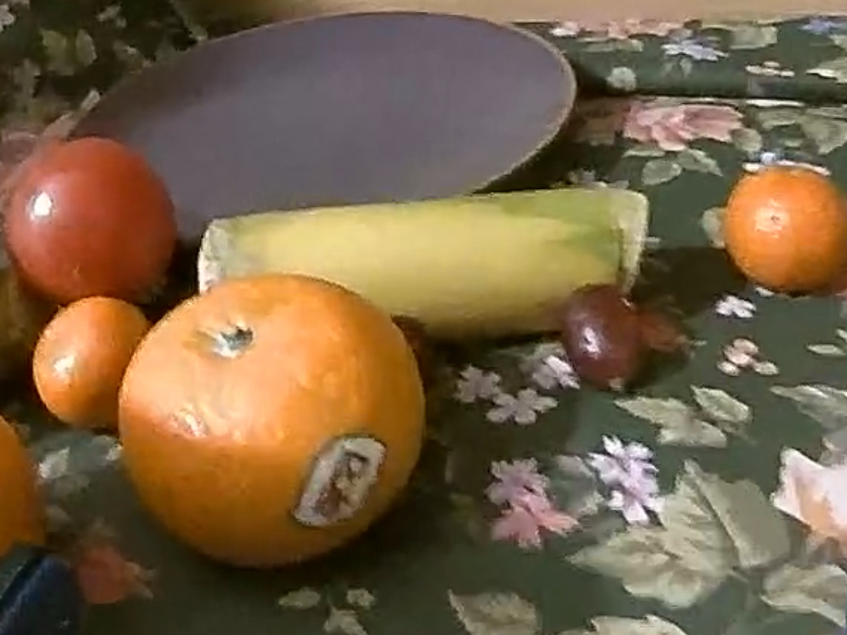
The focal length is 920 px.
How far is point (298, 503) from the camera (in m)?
0.157
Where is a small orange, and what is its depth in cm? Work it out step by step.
Pixel: (789, 221)
Edges: (788, 167), (788, 291)
Span in the image = 291 - 167 = 124 px
Physical span ~ 3.3 cm
Depth = focal length * physical span / span in the image = 920 * 3.3 / 124 = 24.5 cm
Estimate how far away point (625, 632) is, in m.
0.159
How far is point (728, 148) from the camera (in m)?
0.306
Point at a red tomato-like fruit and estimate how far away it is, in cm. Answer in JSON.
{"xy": [85, 207], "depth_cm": 21.7}
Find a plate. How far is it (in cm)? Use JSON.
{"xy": [392, 106], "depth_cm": 33.7}
